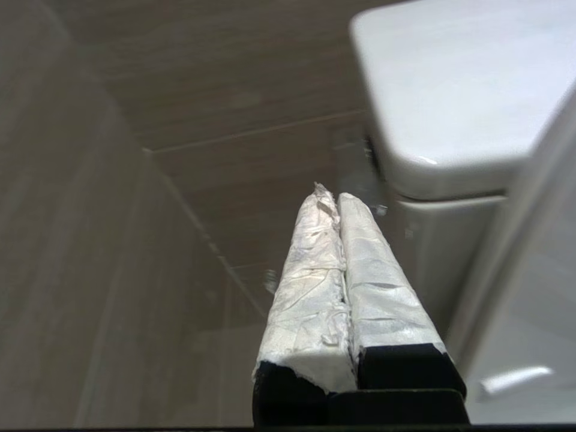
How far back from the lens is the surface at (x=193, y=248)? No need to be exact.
Approximately 62 centimetres.
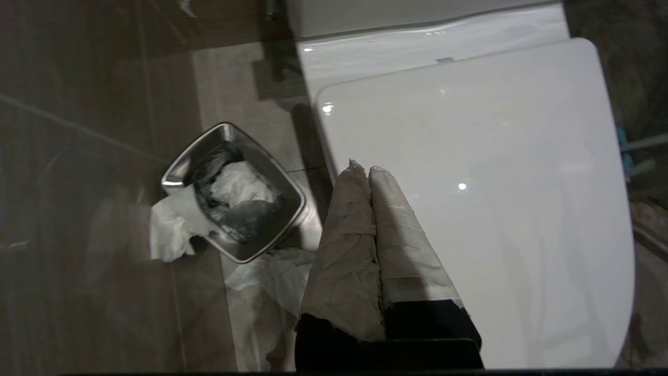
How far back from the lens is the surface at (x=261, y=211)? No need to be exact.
Approximately 64 centimetres.
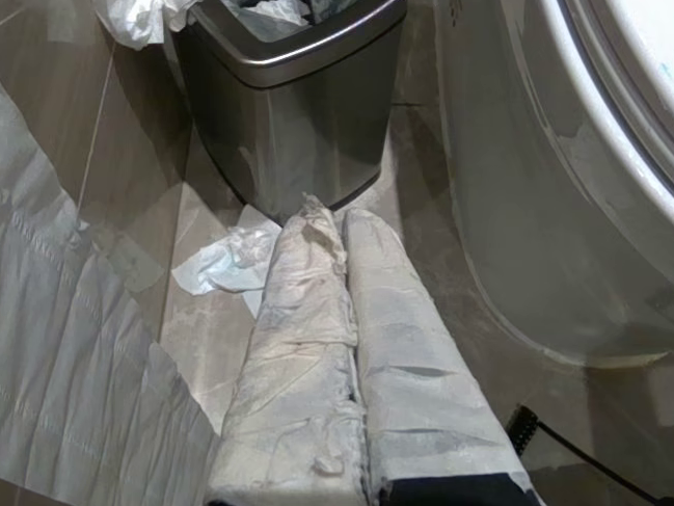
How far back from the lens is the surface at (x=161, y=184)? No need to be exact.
Approximately 71 centimetres.
